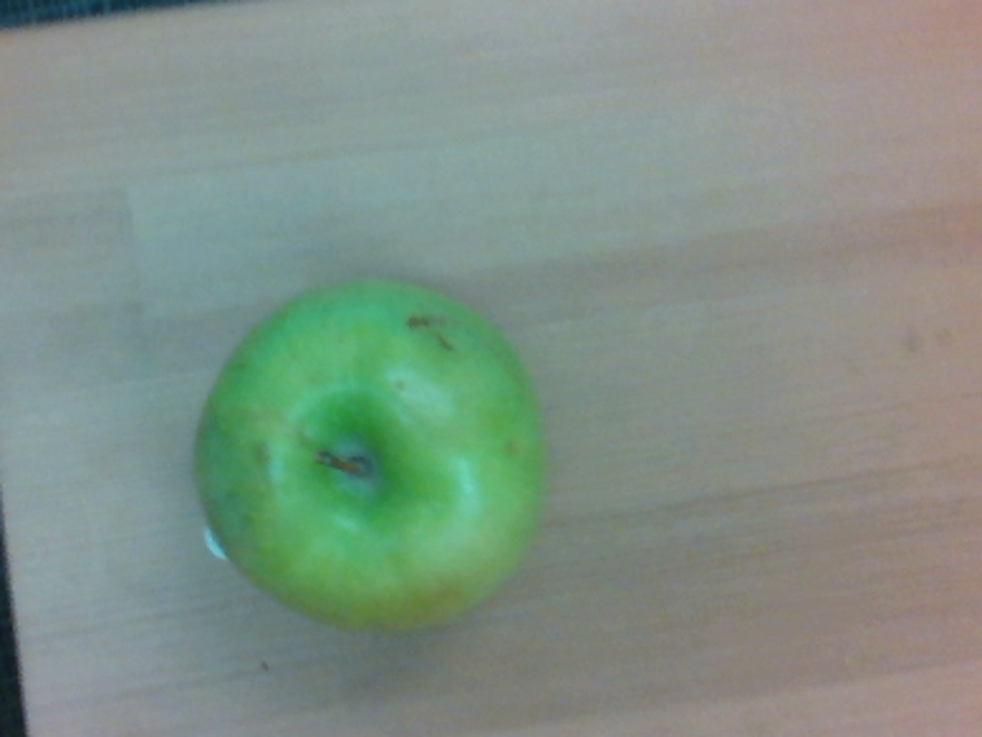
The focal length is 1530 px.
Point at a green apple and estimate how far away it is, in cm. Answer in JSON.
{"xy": [369, 453], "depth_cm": 29.4}
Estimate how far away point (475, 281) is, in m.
0.36
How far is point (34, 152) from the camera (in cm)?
36.2
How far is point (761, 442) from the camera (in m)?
0.36
